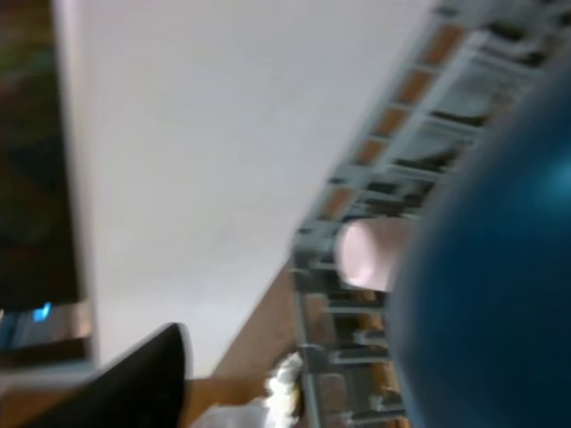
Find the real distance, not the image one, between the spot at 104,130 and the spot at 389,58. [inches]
Around 14.0 inches, point to point.
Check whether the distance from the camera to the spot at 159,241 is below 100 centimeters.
yes
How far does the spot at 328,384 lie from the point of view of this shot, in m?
The camera is 0.402 meters from the spot at 328,384.
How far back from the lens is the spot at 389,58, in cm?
44.0 centimeters or so.
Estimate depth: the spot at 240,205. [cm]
Roughly 62.3 centimeters.
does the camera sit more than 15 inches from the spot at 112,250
yes
